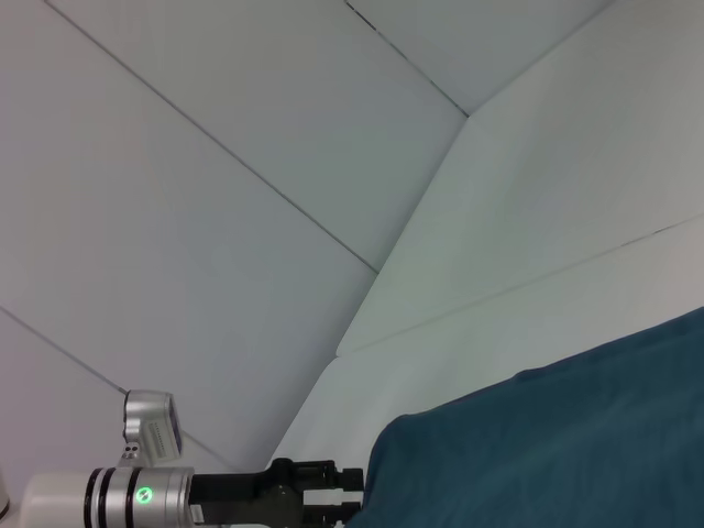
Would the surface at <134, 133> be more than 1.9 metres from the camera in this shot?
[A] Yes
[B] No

B

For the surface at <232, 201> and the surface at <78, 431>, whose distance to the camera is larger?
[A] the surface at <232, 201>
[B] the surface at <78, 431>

A

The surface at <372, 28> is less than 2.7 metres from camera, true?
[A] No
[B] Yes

B

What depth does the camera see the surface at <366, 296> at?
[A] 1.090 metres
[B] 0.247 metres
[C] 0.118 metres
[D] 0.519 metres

A

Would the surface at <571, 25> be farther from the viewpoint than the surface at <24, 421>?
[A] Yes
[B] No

A

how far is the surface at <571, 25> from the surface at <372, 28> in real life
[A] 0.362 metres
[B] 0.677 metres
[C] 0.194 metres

A

